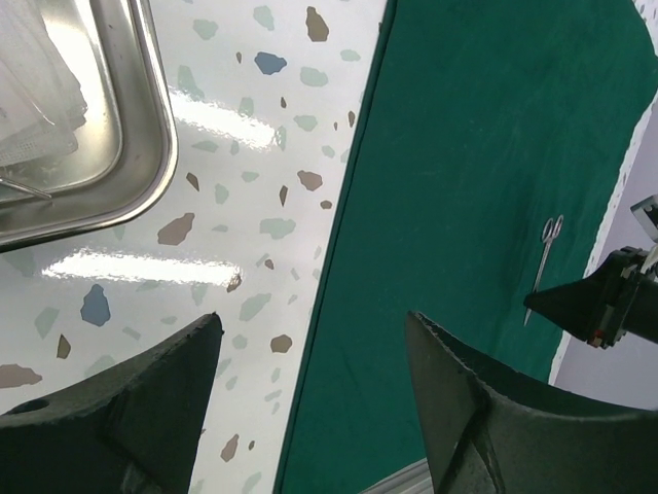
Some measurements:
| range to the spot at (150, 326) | 21.3 cm |
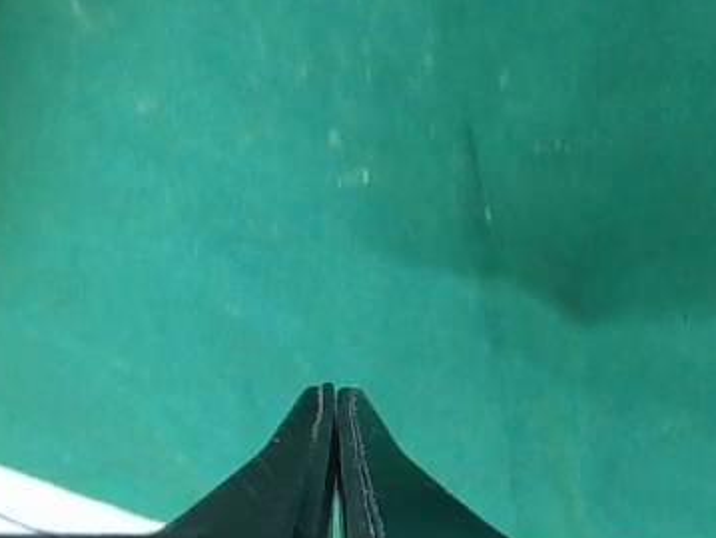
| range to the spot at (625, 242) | 13.8 cm |
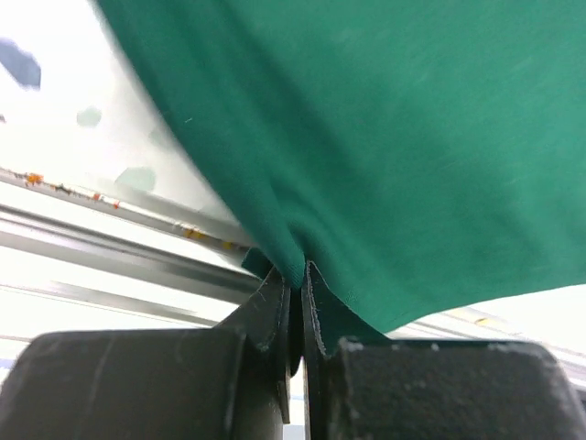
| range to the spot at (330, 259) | 16.9 cm |
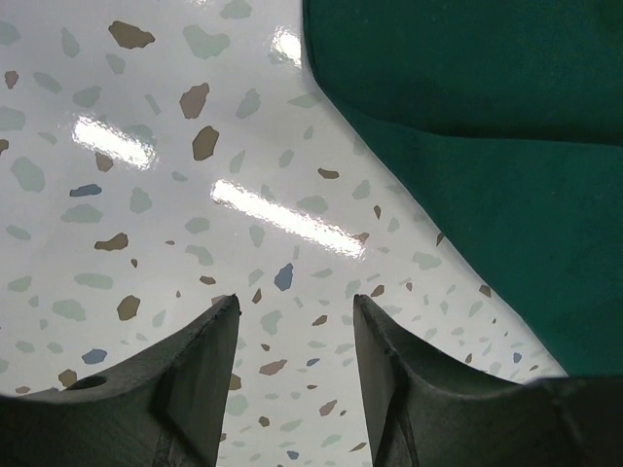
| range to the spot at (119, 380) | 7.2 cm |
